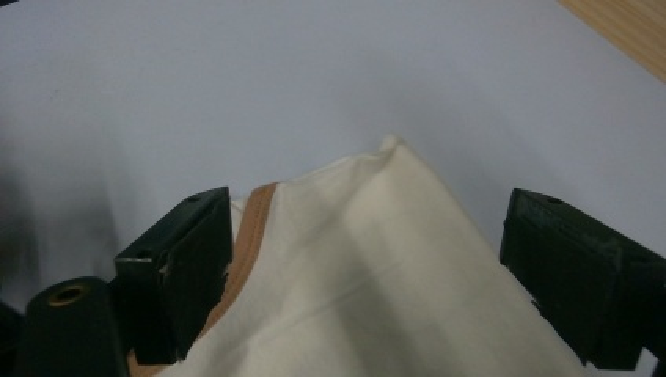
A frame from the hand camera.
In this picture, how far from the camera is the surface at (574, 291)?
Around 7.0 centimetres
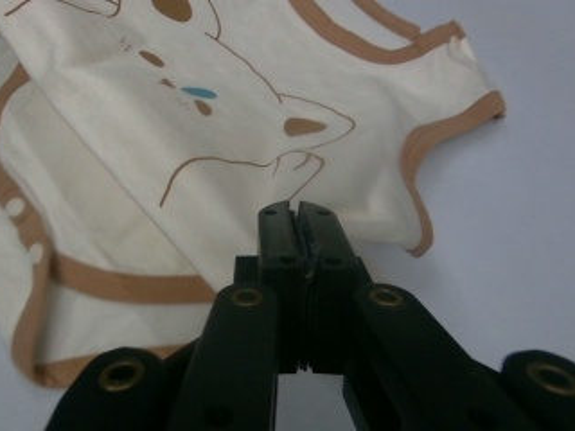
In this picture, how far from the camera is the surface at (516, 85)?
Around 24.3 centimetres
